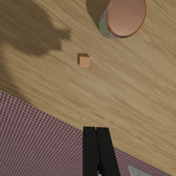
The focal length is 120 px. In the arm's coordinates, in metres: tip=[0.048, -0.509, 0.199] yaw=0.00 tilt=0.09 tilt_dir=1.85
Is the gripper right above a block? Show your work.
Block: pixel (84, 61)
Spot straight below the gripper: (88, 73)
Error right in the picture ≈ -0.015 m
Error up in the picture ≈ 0.037 m
Picture right, in the arm's axes = (cos(yaw), sin(yaw)) = (cos(0.00), sin(0.00)) = (1.000, 0.000)
Picture up, in the arm's axes = (-sin(yaw), cos(yaw)) = (0.000, 1.000)
Move = error right × picture right + error up × picture up = -0.015 × (1.000, 0.000) + 0.037 × (0.000, 1.000) = (-0.015, 0.037) m
New position = tip + move = (0.048, -0.509) + (-0.015, 0.037) = (0.033, -0.472) m
Length of the move = √((-0.015)² + 0.037²) = 0.040 m
Lined up (within 0.02 m)? 0.040 ≥ 0.02, so no
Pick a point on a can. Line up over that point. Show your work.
Can: pixel (123, 15)
Spot straight below the gripper: (88, 73)
Error right in the picture ≈ 0.043 m
Error up in the picture ≈ 0.126 m
Picture right, in the arm's axes = (cos(yaw), sin(yaw)) = (cos(0.00), sin(0.00)) = (1.000, 0.000)
Picture up, in the arm's axes = (-sin(yaw), cos(yaw)) = (0.000, 1.000)
Move = error right × picture right + error up × picture up = 0.043 × (1.000, 0.000) + 0.126 × (0.000, 1.000) = (0.043, 0.126) m
New position = tip + move = (0.048, -0.509) + (0.043, 0.126) = (0.091, -0.383) m
Length of the move = √(0.043² + 0.126²) = 0.133 m
Already lined up (within 0.02 m)? 0.133 ≥ 0.02, so no
